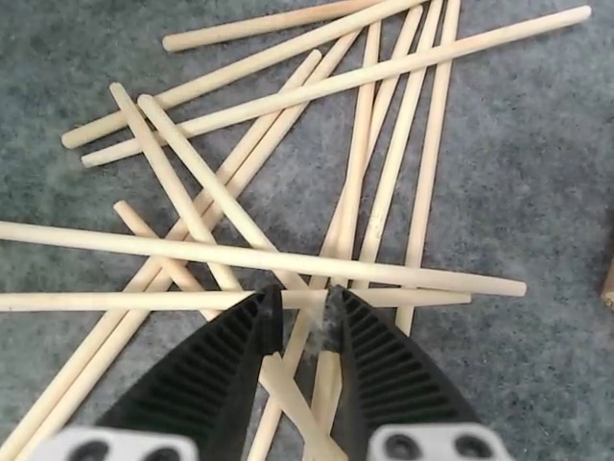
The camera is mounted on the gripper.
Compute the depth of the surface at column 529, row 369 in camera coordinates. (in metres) Roughly 0.151 m.
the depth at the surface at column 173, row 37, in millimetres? The camera is 166 mm from the surface at column 173, row 37.
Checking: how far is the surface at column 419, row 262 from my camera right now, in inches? Depth: 6.1 in.
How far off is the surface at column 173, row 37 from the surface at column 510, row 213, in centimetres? I get 14.4 cm.
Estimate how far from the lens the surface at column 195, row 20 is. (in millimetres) The camera is 172 mm from the surface at column 195, row 20.
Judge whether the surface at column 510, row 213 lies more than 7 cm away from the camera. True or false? true
